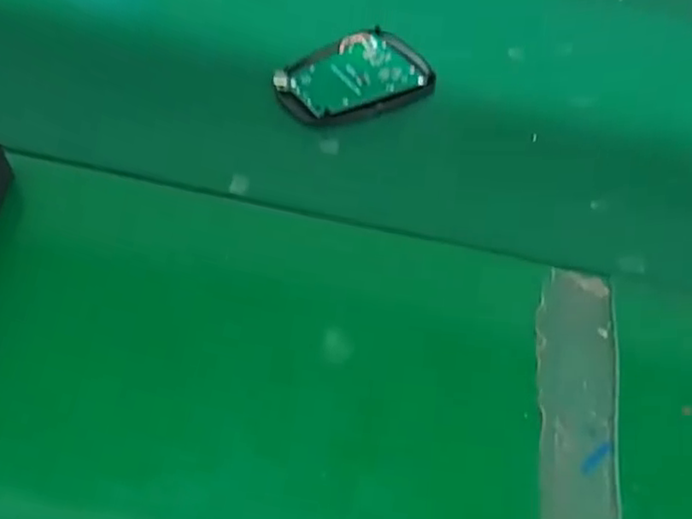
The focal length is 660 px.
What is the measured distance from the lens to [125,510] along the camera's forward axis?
0.239m

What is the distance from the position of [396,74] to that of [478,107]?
0.055m

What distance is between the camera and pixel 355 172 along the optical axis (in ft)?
1.199

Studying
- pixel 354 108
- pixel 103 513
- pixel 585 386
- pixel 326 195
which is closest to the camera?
pixel 103 513

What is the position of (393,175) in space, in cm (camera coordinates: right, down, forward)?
(2.6, -4.7, 36.8)

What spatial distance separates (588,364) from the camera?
0.298 m

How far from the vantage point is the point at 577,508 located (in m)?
0.255

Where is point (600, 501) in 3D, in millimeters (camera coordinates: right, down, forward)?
(100, 95, 258)

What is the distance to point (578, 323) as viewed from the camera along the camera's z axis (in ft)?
1.020

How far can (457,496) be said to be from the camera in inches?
10.16

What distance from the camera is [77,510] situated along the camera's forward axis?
0.785ft

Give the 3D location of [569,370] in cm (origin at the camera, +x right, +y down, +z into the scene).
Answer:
(10.0, 5.0, 29.5)

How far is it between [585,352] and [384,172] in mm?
144

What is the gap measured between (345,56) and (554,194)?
156 millimetres

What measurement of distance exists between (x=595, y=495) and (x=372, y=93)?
0.252 metres

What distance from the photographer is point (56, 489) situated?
24.3cm

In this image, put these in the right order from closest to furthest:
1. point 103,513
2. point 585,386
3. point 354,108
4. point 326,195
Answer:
point 103,513 → point 585,386 → point 326,195 → point 354,108

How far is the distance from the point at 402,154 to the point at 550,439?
178mm

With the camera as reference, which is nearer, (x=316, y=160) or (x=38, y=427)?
(x=38, y=427)

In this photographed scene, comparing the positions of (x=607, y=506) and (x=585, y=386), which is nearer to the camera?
(x=607, y=506)

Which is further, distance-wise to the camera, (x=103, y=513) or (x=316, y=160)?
(x=316, y=160)

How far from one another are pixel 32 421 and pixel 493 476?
184 mm

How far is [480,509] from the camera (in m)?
0.255
